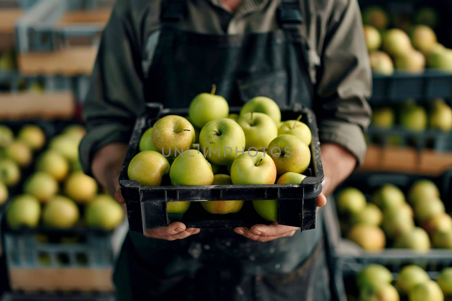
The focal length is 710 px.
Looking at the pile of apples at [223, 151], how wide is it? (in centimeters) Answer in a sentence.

The real-world width of the pile of apples at [223, 151] is close to 31 cm.

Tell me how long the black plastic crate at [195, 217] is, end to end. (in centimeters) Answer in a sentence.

In the real world, the longest dimension of the black plastic crate at [195, 217] is about 33 cm.

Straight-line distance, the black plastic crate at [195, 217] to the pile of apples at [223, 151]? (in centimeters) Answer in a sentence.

The distance separating the black plastic crate at [195, 217] and the pile of apples at [223, 151] is roughly 12 cm.

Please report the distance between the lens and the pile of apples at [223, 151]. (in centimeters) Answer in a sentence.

The pile of apples at [223, 151] appears at a camera distance of 123 cm.

